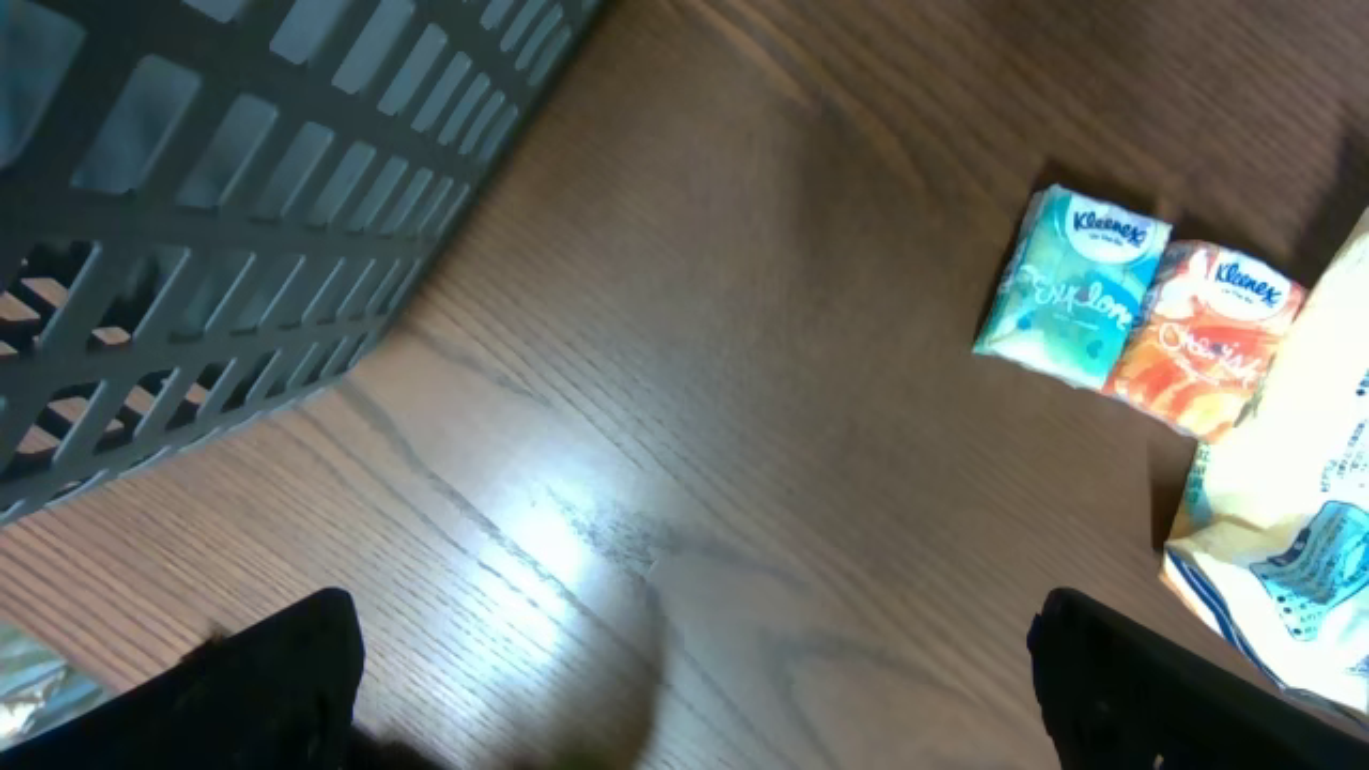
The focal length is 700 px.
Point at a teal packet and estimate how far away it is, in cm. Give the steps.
Location: (1091, 247)
Opposite edges: (1042, 371), (1103, 202)
Size in pixels = sqrt((1103 - 1042)**2 + (371 - 202)**2) = 180 px
Physical size ~ 7.3 cm
Distance from the camera = focal length * physical size / size in pixels = 700 * 7.3 / 180 = 28.4 cm
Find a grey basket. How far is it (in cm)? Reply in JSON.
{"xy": [253, 142], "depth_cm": 15.2}
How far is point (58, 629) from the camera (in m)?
0.351
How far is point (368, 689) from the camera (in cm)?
34.9
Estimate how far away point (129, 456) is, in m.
0.184
